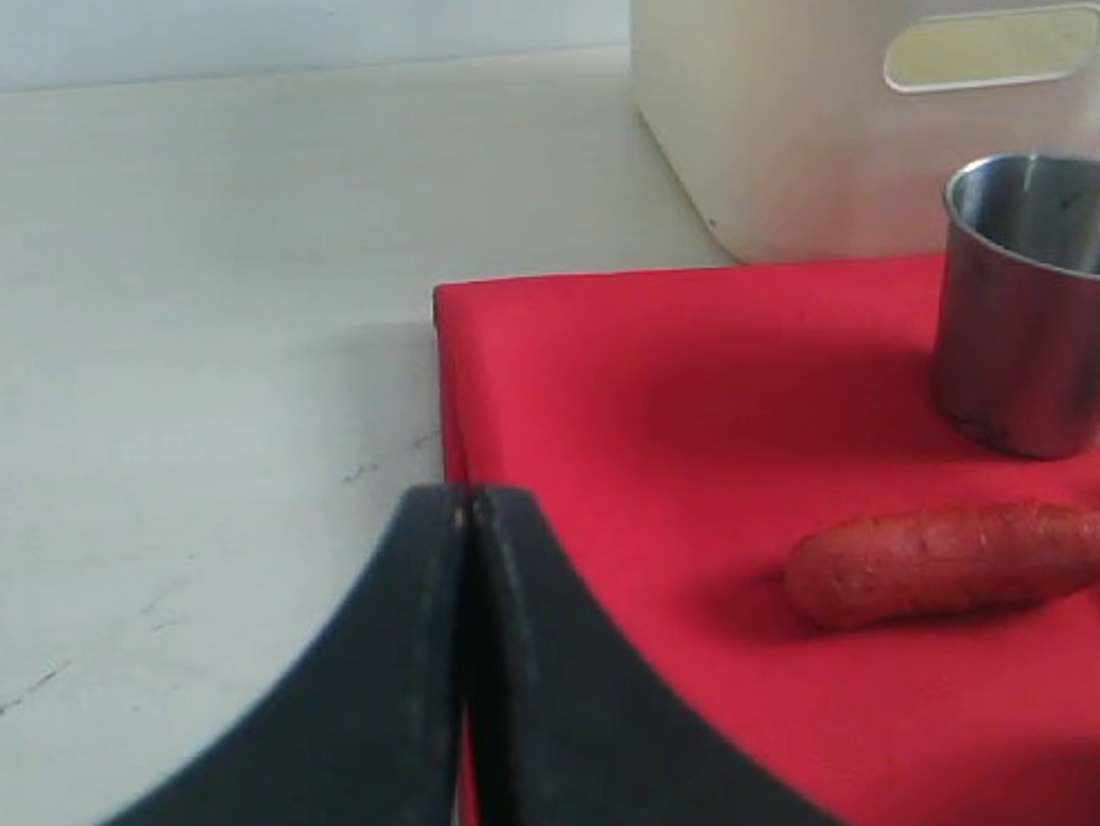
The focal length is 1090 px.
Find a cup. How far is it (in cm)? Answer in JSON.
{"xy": [1054, 300], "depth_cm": 34.2}
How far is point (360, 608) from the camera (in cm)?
8.8
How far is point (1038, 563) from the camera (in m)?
0.312
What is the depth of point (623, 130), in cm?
61.1
